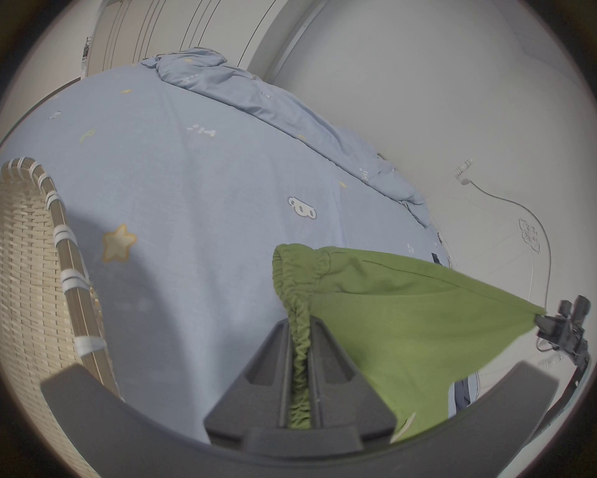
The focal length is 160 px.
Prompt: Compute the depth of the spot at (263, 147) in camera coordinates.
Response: around 288 mm

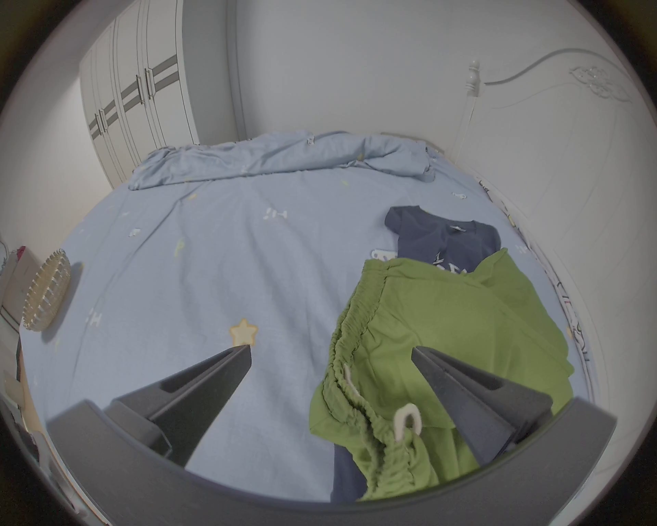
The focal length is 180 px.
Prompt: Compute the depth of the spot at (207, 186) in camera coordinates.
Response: around 450 mm

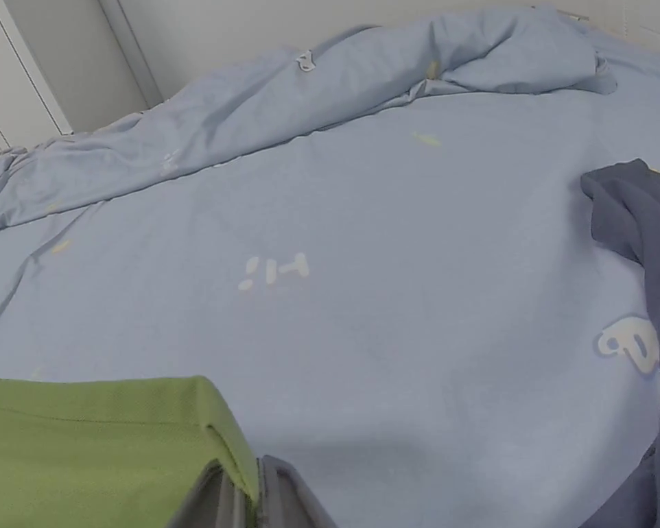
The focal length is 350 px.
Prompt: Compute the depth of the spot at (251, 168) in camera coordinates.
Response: around 392 mm

